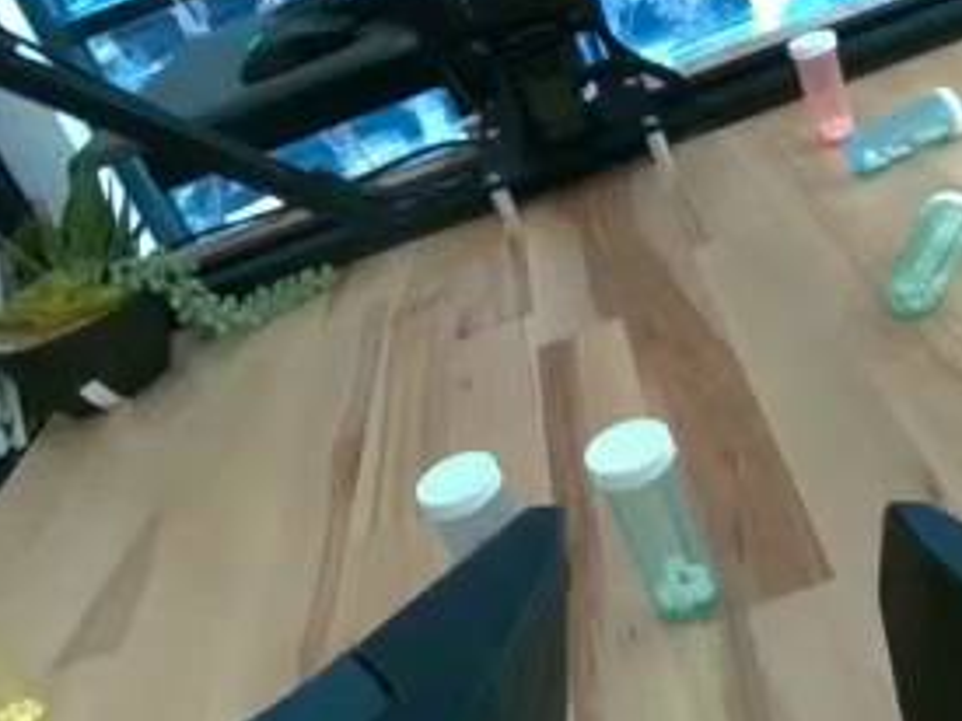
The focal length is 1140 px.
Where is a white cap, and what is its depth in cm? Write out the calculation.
Pixel: (631, 453)
Edge pixels: (588, 470), (674, 441)
Size in the image = sqrt((674 - 588)^2 + (470 - 441)^2) = 91 px
Physical size ≈ 2.7 cm
Distance from the camera = focal length * physical size / size in the image = 1140 * 2.7 / 91 = 33.8 cm
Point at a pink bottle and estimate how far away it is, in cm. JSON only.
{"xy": [809, 50], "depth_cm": 65.3}
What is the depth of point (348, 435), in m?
0.536
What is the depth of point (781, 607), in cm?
34.6
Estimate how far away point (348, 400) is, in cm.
57.0
